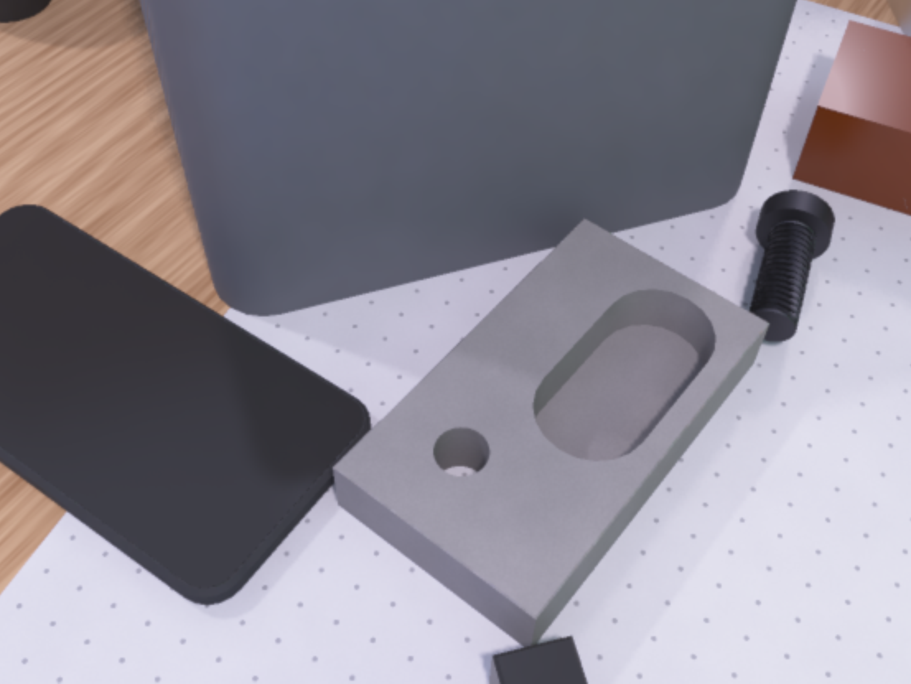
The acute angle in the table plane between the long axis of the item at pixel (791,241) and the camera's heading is 19°.
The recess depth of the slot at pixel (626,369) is 0.7 in.
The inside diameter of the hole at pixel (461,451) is 0.6 in.
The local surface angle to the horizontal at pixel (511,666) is 0°.
